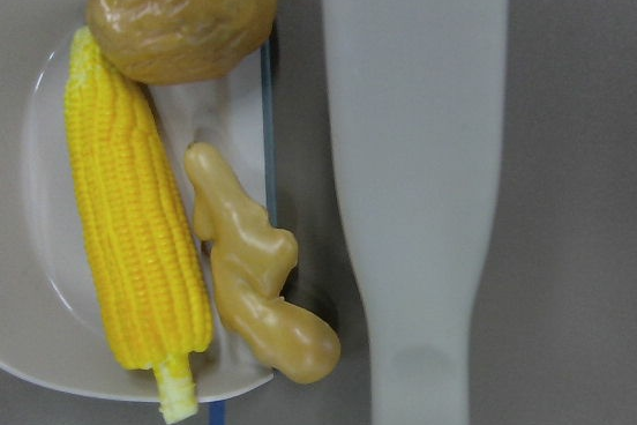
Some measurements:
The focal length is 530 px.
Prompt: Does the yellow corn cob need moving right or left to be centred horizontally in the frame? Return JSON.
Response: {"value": "right"}

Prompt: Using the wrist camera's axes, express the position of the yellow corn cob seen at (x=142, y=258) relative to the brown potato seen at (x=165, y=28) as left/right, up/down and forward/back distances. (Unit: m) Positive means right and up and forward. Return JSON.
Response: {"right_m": -0.019, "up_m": -0.102, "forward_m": 0.021}

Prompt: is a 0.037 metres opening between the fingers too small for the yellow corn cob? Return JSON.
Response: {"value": true}

